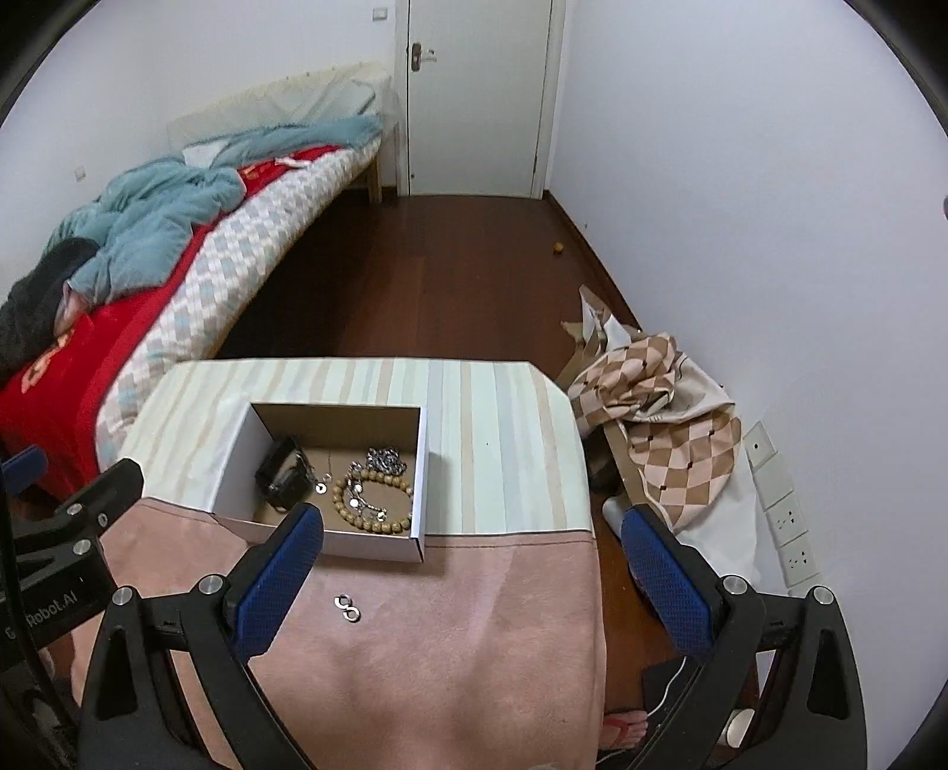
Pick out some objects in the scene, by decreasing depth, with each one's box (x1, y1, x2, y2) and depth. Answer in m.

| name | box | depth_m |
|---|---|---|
| brown checkered cloth | [568, 333, 742, 532] | 0.650 |
| silver chain | [366, 446, 407, 476] | 0.345 |
| white cardboard box | [204, 403, 428, 562] | 0.342 |
| wooden bead bracelet | [332, 468, 414, 535] | 0.335 |
| black watch | [255, 437, 315, 512] | 0.294 |

